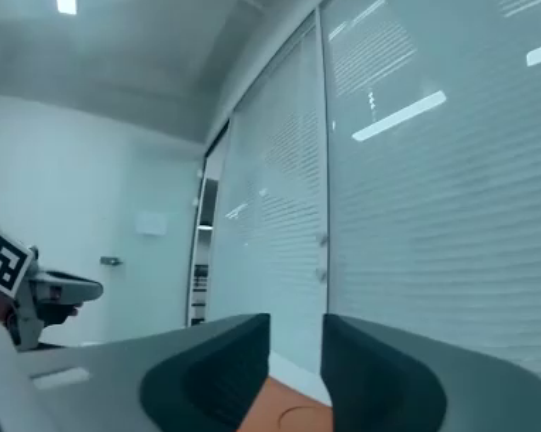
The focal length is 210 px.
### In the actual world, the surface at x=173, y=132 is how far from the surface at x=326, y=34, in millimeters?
Approximately 1949 millimeters

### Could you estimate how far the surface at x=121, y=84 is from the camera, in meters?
Approximately 1.926 meters

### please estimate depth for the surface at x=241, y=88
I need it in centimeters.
Approximately 148.0 centimeters

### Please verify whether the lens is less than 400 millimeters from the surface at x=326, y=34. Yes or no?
No

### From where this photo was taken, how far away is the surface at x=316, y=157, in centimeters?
Approximately 64.0 centimeters

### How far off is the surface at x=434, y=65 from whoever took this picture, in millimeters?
Approximately 316 millimeters

